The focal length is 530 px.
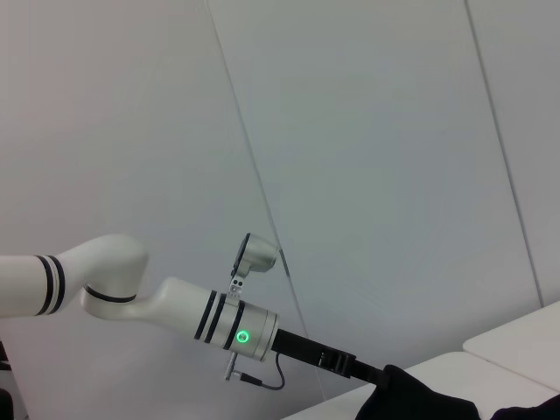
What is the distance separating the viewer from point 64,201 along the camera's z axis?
758 millimetres

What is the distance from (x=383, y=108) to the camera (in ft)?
2.726

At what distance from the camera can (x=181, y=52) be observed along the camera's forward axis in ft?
2.535

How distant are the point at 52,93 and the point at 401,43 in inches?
20.44

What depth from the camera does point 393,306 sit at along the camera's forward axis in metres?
0.861

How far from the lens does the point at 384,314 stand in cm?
86.0

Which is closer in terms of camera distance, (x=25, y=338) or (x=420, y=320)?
(x=25, y=338)

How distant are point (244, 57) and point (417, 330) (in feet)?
1.680

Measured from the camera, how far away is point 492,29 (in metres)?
0.848

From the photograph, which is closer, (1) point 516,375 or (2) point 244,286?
(1) point 516,375

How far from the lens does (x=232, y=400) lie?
82.4cm

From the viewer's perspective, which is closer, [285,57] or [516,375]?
[516,375]

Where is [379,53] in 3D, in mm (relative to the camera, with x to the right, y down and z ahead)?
(145, -244, 822)

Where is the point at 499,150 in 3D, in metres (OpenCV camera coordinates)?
(0.348, -0.099, 0.868)

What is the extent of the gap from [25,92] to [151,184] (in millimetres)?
208

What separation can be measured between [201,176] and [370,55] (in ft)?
1.046

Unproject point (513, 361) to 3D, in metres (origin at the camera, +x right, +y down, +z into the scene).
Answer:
(0.308, 0.203, 0.723)

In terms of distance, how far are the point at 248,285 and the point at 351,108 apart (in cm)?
31.9

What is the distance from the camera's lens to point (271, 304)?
0.830 m

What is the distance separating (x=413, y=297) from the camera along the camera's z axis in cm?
86.5

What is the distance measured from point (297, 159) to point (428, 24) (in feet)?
0.962
